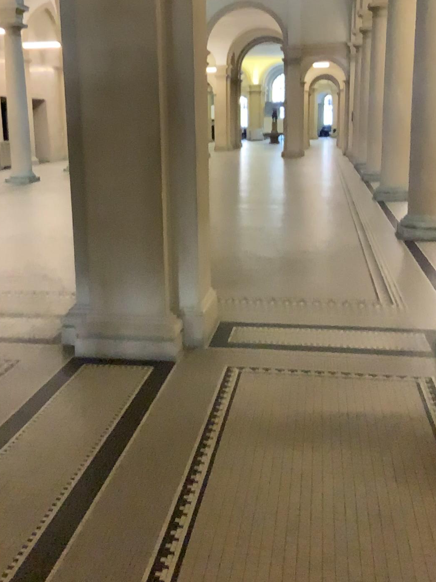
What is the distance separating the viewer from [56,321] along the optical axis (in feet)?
16.0

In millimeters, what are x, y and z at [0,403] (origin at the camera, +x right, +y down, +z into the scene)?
(-1206, 620, 3701)

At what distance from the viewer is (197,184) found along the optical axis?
4569 millimetres

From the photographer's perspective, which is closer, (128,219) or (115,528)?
(115,528)

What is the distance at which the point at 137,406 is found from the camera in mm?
3675

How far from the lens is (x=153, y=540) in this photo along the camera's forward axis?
2.52 m

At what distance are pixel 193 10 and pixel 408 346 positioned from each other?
2.66m

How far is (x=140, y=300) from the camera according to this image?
14.4ft

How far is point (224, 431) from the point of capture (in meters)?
3.38

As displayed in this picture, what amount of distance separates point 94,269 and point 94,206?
416mm

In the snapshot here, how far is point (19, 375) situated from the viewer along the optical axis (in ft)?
13.5

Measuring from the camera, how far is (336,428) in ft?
11.1

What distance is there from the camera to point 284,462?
3.07 m

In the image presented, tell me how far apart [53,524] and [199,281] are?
2326mm

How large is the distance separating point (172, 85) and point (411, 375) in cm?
232

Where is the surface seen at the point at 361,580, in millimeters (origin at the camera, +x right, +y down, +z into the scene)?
(474, 955, 2300)

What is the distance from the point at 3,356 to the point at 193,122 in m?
2.01

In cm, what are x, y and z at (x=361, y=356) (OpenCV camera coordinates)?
(92, 42, 435)

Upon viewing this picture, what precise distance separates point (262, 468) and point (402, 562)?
77cm

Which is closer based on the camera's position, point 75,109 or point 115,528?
point 115,528
